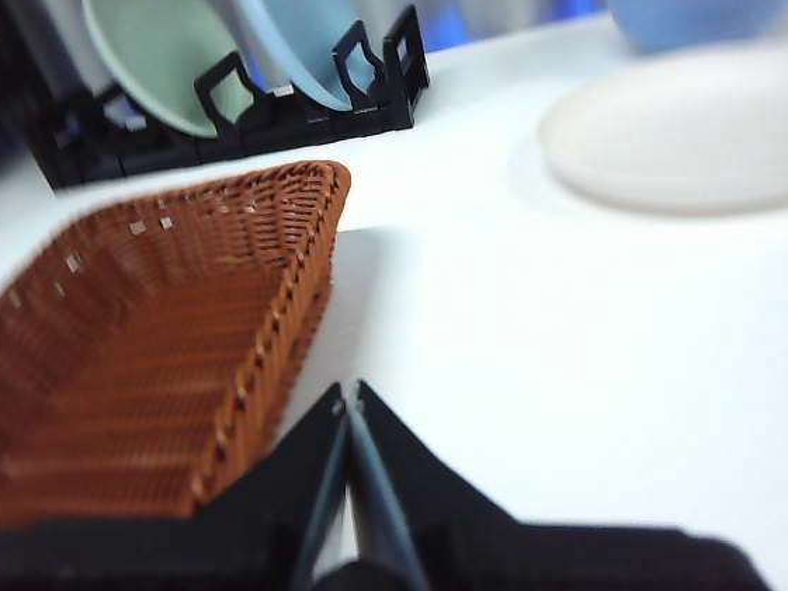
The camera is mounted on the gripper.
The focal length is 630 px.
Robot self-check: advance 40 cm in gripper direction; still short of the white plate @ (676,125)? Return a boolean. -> false
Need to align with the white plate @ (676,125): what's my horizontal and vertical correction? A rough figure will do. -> right by 22 cm, up by 1 cm
